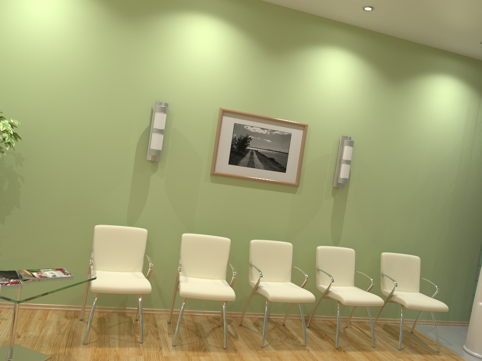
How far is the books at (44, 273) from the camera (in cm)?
303.9
